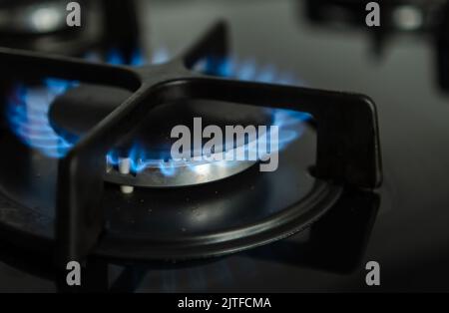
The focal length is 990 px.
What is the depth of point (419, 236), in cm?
31.1
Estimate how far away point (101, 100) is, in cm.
34.8
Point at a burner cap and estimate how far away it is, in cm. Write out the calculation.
Location: (155, 135)
Edges: (49, 117), (254, 160)
Size in pixels = √((254 - 49)² + (160 - 117)²) = 209 px
Physical size ≈ 7.0 cm
Depth = focal length · physical size / size in pixels = 990 · 7.0 / 209 = 33.2 cm
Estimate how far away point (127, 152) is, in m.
0.31
